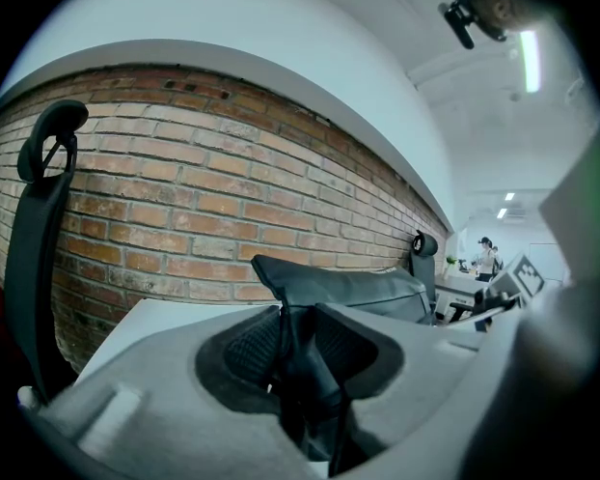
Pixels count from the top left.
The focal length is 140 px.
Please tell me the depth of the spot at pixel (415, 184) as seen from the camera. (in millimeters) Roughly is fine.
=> Roughly 765 mm.
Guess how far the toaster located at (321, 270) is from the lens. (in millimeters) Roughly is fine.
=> This image doesn't seem to have a toaster in it.
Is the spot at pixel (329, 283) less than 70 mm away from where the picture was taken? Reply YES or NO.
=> NO
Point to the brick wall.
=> (182, 204)
